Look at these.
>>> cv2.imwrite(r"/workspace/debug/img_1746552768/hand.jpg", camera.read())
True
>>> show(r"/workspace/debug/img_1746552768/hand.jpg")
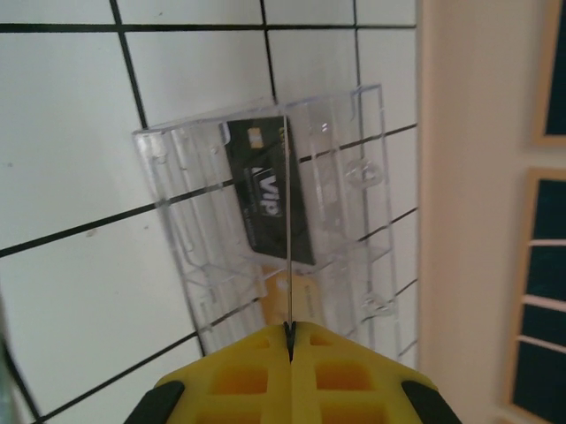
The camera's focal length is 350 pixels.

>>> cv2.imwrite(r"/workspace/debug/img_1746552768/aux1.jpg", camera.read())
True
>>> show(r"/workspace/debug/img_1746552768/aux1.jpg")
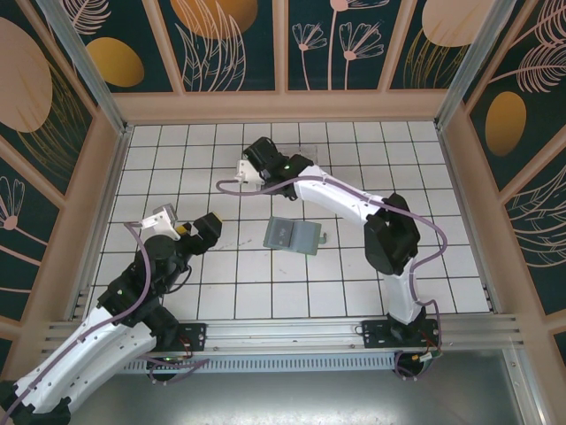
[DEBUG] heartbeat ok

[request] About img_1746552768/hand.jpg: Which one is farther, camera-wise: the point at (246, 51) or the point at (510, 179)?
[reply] The point at (510, 179).
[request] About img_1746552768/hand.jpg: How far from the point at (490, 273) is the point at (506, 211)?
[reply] ~8.3 cm.
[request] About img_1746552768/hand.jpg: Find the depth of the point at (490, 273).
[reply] ~41.6 cm.
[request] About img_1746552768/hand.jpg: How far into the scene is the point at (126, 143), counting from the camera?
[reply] ~19.8 cm.
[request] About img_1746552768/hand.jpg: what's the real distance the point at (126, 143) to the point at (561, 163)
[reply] ~38.2 cm.
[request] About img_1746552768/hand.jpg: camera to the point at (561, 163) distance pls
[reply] ~33.3 cm.
